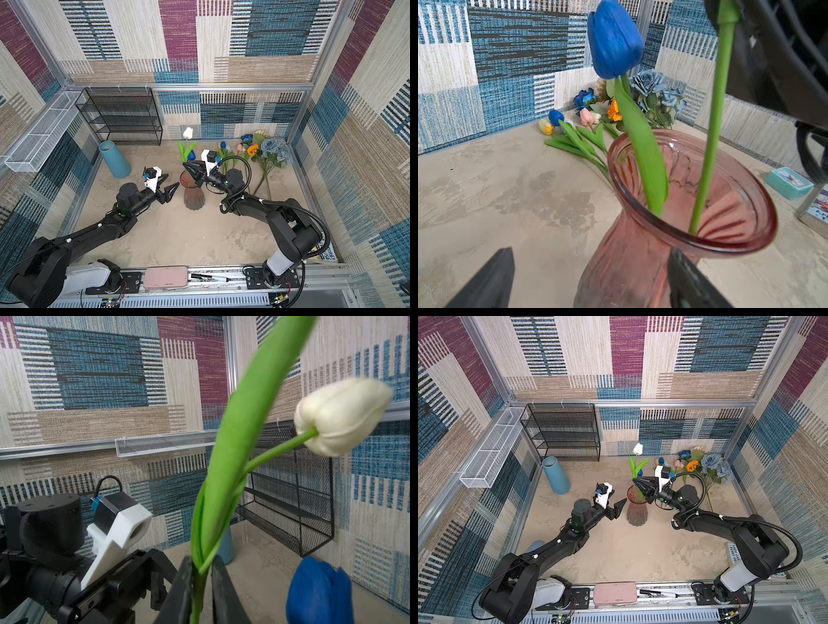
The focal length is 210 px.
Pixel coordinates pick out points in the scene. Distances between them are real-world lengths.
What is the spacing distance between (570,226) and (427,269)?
191 millimetres

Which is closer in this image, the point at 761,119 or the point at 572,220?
the point at 572,220

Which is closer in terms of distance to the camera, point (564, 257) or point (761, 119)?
point (564, 257)

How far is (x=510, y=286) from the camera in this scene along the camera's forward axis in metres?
0.087

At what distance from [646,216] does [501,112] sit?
523 mm

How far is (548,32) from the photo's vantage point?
0.505 meters

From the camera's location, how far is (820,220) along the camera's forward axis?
0.470m

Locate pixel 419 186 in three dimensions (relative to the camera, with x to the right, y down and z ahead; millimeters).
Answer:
(-348, 54, 319)

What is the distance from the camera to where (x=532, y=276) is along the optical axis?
10.76 inches

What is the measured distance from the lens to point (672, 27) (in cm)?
71.3

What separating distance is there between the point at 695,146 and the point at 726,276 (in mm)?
262

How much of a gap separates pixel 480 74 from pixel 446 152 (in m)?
0.174

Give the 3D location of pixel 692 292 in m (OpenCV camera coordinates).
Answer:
(0.023, 0.045, 0.084)

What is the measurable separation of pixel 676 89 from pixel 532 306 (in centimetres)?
59.6

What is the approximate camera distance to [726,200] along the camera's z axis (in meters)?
0.161

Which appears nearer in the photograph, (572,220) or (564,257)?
(564,257)

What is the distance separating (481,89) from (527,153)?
0.585 feet

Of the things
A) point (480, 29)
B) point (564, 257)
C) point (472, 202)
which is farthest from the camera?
point (480, 29)

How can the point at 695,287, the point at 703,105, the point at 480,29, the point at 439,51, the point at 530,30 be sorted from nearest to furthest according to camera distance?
the point at 695,287
the point at 439,51
the point at 480,29
the point at 530,30
the point at 703,105

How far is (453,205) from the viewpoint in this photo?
0.313 metres

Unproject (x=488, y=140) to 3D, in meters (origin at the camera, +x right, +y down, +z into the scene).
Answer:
(-0.310, -0.030, 0.450)

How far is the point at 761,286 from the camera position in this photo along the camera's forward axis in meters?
0.355

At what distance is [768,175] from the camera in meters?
0.563
